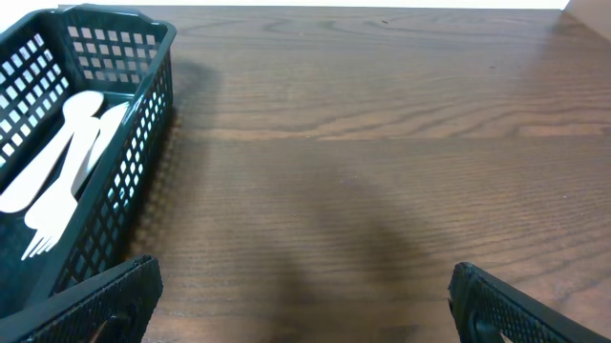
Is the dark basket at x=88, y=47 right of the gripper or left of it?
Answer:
Left.
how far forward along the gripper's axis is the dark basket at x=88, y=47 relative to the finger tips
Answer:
26.3 cm more.
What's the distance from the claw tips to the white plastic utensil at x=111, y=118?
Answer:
It measures 30.4 cm.
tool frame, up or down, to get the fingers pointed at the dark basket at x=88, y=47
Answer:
It's up.
